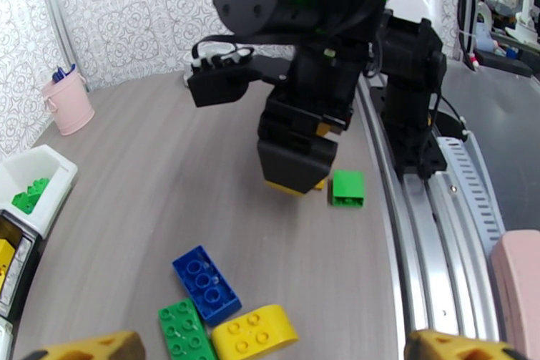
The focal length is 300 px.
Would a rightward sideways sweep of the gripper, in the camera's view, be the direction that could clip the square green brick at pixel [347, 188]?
yes

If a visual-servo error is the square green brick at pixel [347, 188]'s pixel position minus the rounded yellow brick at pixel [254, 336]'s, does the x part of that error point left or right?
right

